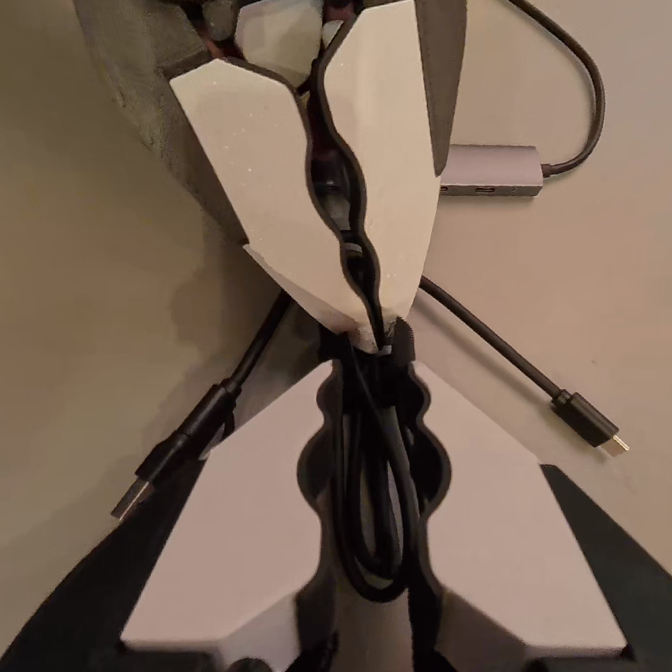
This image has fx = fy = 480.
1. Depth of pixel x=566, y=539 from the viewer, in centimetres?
7.1 cm.
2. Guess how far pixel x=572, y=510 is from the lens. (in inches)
3.0 in.
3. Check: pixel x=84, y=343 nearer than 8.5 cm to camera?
No.
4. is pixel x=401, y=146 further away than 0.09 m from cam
Yes.
